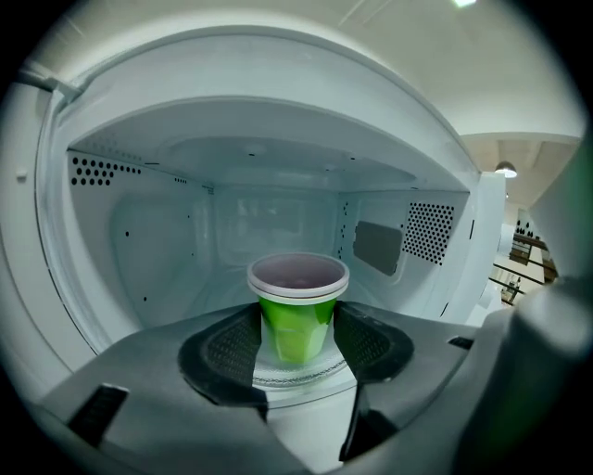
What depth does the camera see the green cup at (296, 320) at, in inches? Roughly 3.2 inches.
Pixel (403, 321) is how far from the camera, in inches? It's roughly 2.1 inches from the lens.
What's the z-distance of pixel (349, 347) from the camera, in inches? Close to 2.8 inches.
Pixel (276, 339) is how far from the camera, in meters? About 0.090 meters.
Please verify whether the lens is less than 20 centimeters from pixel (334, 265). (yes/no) Yes.
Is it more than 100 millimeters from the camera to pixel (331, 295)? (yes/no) No.
